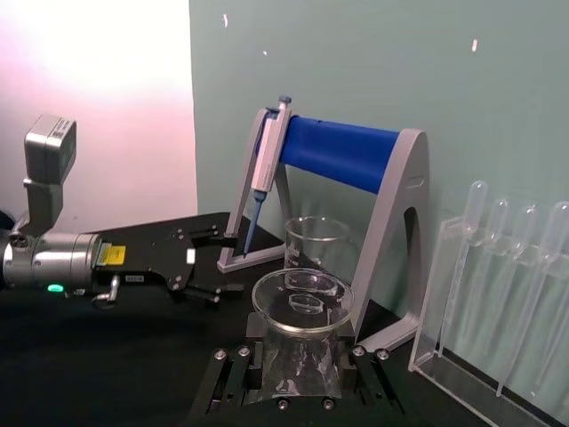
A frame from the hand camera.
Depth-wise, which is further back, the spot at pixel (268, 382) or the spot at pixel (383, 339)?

It's the spot at pixel (383, 339).

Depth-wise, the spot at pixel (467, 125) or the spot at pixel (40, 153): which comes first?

The spot at pixel (40, 153), by the look of it.

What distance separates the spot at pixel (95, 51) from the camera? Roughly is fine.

Approximately 87 cm.

